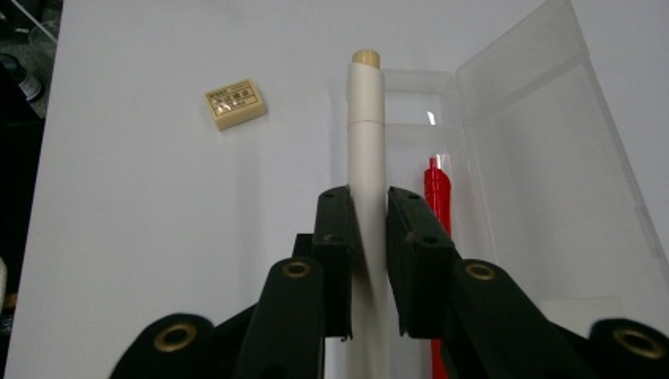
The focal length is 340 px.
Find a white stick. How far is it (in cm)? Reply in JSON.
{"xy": [368, 345], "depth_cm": 8.4}
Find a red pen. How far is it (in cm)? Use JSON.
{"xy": [436, 179], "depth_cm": 20.6}
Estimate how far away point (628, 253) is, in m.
0.126
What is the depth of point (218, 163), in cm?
21.0
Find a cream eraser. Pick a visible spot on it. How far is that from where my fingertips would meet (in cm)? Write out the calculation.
Where the fingertips would meet: at (360, 215), depth ≈ 11.2 cm
Cream eraser: at (235, 101), depth ≈ 21.2 cm
Forward = object depth - fingertip depth = 21.2 - 11.2 = 10.0 cm
Right of the fingertips ≈ -6.9 cm
Down from the fingertips ≈ -6.3 cm
Straight-line distance = √(forward² + right² + down²) = √(10.0² + (-6.9)² + (-6.3)²) = 13.7 cm
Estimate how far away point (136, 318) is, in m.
0.176
